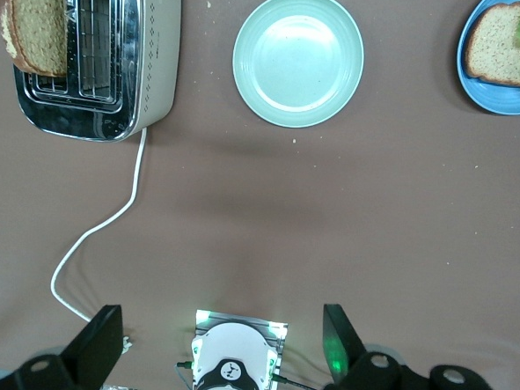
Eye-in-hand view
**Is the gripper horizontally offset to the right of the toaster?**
Yep.

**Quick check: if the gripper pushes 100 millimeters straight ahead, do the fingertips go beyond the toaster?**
Nope.

